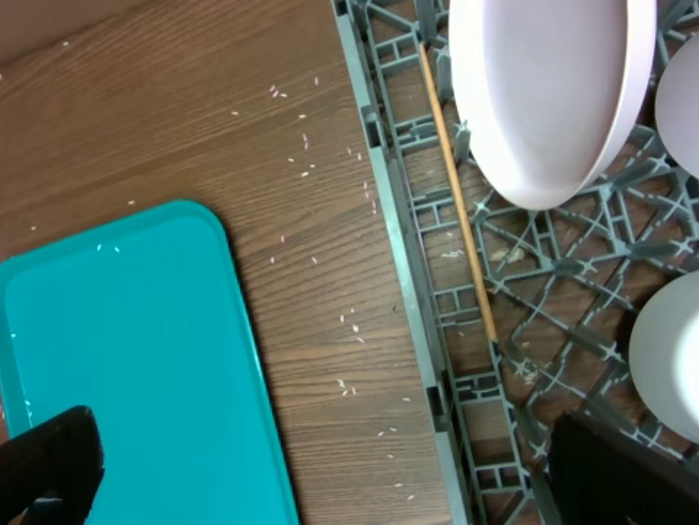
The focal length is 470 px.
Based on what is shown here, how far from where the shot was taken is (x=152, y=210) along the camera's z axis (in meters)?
0.444

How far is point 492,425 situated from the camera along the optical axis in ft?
1.262

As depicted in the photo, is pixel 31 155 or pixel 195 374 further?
pixel 31 155

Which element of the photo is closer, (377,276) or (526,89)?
(526,89)

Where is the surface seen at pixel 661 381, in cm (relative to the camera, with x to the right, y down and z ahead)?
(18.9, 7.2, 29.6)

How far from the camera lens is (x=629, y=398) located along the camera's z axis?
0.366 meters

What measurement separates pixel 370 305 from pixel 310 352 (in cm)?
7.0

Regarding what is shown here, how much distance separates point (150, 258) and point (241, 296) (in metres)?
0.109

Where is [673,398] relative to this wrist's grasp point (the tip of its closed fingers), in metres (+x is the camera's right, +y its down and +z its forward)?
(0.198, 0.047, 0.195)

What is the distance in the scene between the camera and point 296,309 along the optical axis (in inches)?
17.00

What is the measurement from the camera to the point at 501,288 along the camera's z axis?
383mm

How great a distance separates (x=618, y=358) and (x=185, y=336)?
372 mm

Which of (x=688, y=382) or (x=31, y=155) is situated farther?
(x=31, y=155)

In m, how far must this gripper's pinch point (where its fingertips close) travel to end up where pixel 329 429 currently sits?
0.349

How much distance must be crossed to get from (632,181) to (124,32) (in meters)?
0.490

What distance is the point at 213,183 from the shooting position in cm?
45.1

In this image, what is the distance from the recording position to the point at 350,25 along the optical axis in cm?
31.8

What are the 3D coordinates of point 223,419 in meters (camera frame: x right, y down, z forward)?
(-0.120, 0.149, 0.444)

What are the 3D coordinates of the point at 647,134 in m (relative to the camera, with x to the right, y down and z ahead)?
(0.210, -0.090, 0.342)

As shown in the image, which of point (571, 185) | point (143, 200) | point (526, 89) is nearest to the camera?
point (571, 185)

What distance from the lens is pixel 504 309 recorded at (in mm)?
387

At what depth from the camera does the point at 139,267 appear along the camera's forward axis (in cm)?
46.4

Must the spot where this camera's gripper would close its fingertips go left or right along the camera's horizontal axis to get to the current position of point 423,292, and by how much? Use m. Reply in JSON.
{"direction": "right", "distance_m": 0.057}

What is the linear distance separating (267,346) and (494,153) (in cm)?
25.6

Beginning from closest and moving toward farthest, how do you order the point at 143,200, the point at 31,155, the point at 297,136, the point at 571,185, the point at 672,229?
the point at 571,185, the point at 672,229, the point at 297,136, the point at 143,200, the point at 31,155

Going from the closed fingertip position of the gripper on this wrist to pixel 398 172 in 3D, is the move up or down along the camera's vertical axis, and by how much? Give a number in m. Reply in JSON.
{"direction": "up", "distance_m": 0.101}

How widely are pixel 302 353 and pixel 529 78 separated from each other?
28.4cm
